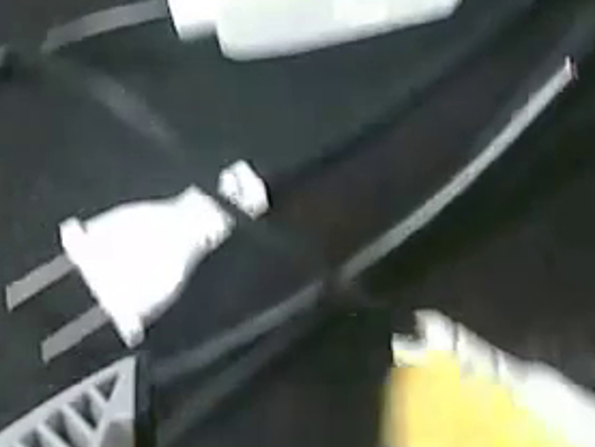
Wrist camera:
> Quick one: depth of point (153, 95) in inches?
Approx. 7.7 in
> What depth would a depth sensor at the camera report for point (527, 209) in inches?
Approx. 7.5 in
> Camera-to-point (1, 231) range in inches?
Approx. 7.4 in
> Looking at this photo, what's the depth of point (310, 46) in inches?
Approx. 7.8 in
> camera to point (486, 29) distance pls
Use inches.
Approx. 7.9 in
> Estimate the distance between the camera and point (460, 226). Use inches.
Approx. 7.5 in
